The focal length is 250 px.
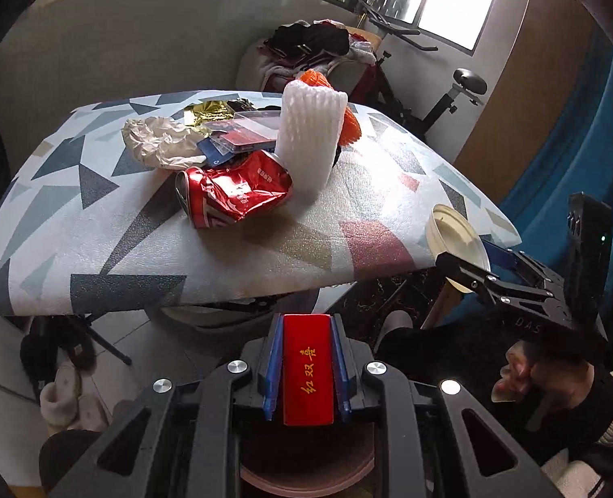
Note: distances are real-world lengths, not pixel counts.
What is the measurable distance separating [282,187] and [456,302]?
3.180 ft

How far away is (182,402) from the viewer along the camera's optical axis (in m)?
0.06

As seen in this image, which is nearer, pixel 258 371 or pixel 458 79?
pixel 258 371

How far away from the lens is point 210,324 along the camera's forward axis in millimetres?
443

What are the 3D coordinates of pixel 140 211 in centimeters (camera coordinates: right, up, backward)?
(-17.2, 4.0, -21.5)

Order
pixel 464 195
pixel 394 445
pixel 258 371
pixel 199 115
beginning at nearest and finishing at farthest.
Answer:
pixel 394 445 < pixel 258 371 < pixel 199 115 < pixel 464 195

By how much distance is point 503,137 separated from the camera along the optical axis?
2.324ft

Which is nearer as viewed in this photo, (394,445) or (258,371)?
(394,445)

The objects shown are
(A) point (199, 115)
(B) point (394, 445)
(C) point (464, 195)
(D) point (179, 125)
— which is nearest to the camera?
(B) point (394, 445)

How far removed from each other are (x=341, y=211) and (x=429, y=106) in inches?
60.51

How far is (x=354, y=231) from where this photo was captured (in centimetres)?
26.3

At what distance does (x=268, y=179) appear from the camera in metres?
0.22

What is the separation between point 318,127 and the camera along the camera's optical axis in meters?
0.21

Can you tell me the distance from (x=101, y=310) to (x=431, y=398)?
229 mm

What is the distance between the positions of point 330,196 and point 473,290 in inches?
7.80

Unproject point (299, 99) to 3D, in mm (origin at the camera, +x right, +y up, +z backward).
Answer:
(-6, 129, -188)

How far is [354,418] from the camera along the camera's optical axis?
6.1 centimetres

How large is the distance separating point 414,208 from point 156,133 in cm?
35.3

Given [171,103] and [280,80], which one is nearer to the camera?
[171,103]

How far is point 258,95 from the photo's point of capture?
0.54 meters

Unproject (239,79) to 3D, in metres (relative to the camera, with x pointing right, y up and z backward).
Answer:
(-0.356, 0.914, -1.085)

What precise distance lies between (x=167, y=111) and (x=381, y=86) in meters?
1.32

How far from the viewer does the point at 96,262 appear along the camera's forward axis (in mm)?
164
